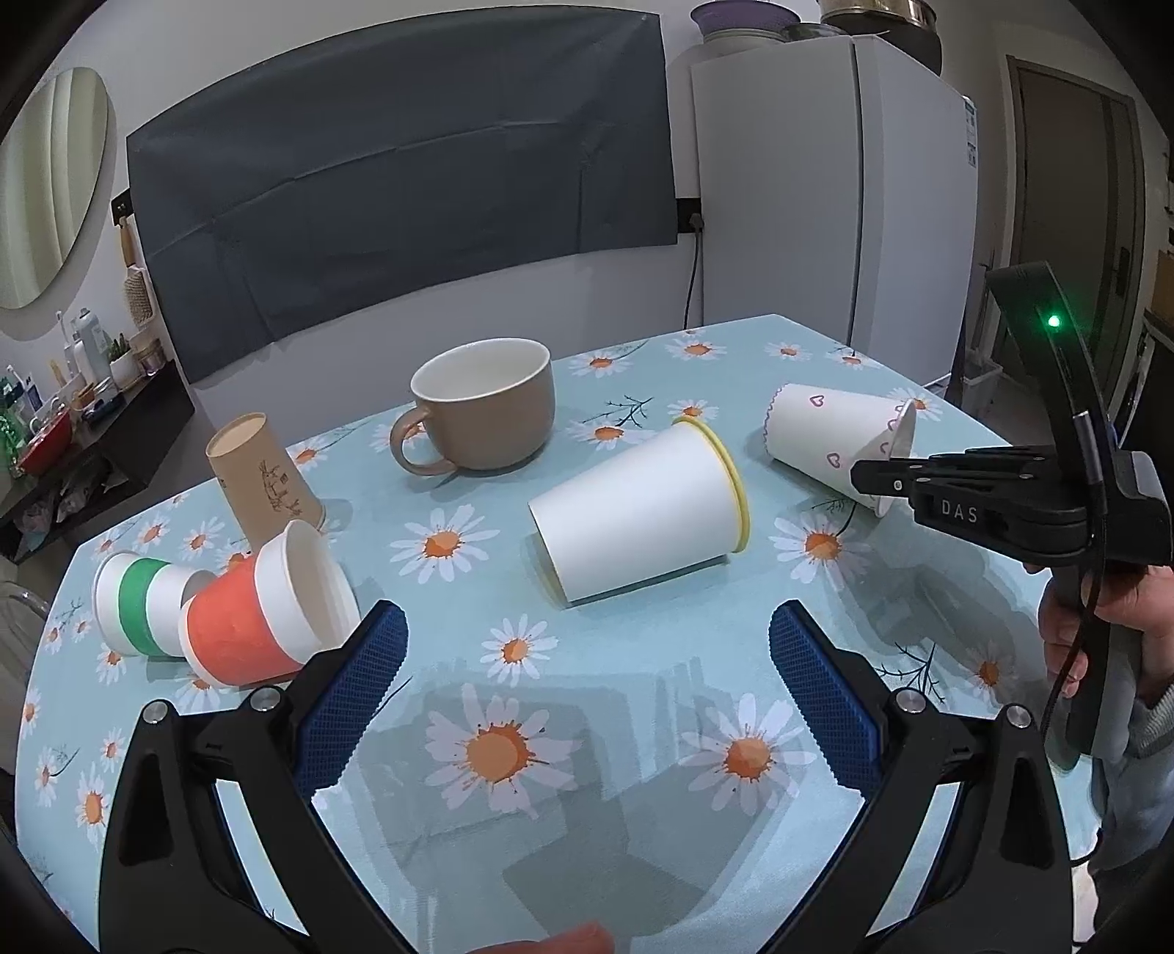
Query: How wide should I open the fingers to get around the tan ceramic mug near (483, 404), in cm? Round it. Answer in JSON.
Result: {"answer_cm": 9}
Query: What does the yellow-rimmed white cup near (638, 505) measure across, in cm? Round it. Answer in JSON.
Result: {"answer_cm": 7}
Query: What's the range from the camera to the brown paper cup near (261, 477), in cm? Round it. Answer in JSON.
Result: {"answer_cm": 23}
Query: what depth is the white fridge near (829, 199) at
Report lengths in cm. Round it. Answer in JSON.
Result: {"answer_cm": 60}
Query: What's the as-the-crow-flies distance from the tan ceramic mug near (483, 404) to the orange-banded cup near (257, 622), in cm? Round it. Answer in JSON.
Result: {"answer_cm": 18}
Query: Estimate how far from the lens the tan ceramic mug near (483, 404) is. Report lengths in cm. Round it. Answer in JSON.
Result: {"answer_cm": 27}
